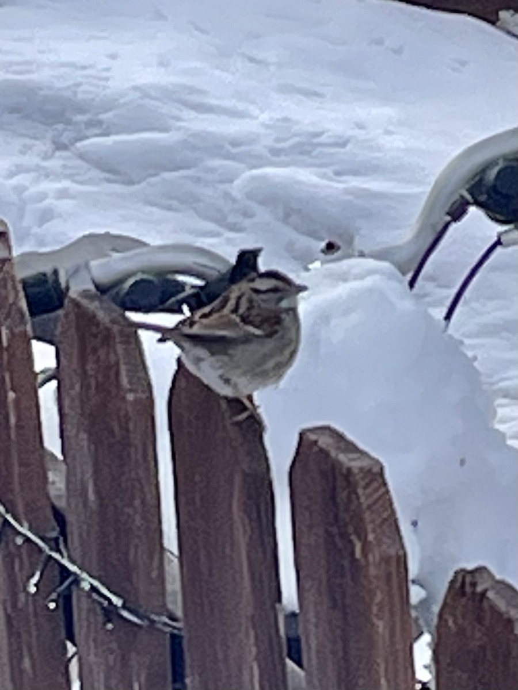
1. Tell me the distance between the camera and the sparrow at [242, 335]. In metres, please. Answer in a sentence.
In camera coordinates, the sparrow at [242, 335] has a depth of 2.07 meters.
2. Which has more distance from the camera: the spot at pixel [340, 560] or the spot at pixel [137, 283]? Answer in a sentence.
Between the spot at pixel [137, 283] and the spot at pixel [340, 560], the more distant from the lens is the spot at pixel [137, 283].
3. please estimate depth for the spot at pixel [87, 383]
In metres, please. Answer in a sentence.
The distance from the camera to the spot at pixel [87, 383] is 2.03 meters.
4. Please report the distance between the lens and the spot at pixel [39, 469]. In metres, please. Answer in a sentence.
From where the picture was taken, the spot at pixel [39, 469] is about 2.13 meters away.
